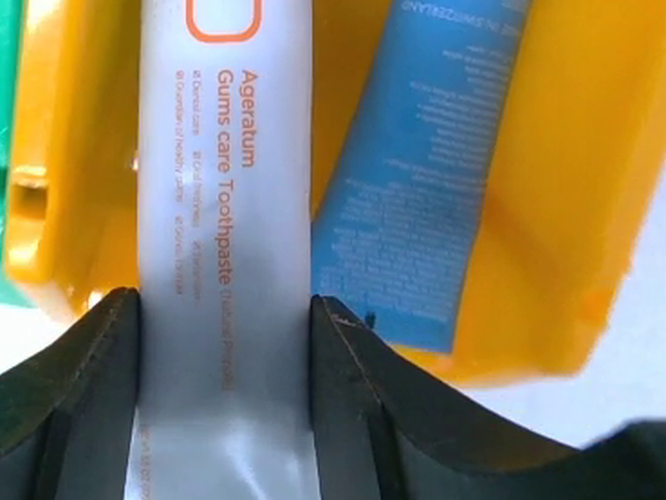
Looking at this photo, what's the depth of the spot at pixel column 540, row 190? Its depth is about 0.16 metres.
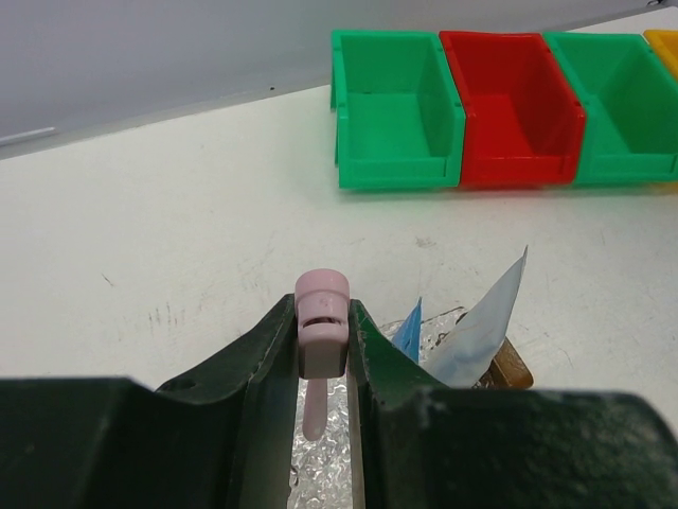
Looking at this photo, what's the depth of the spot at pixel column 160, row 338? Its depth is about 0.35 metres.
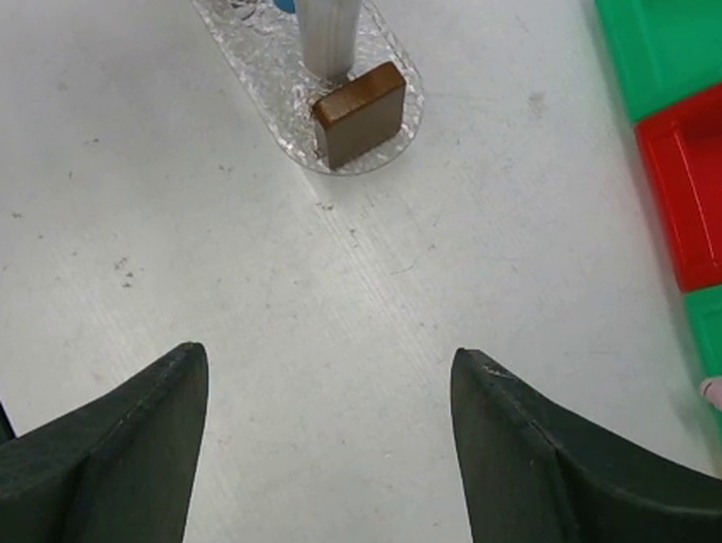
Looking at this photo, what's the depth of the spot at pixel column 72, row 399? Its depth is about 0.45 metres.
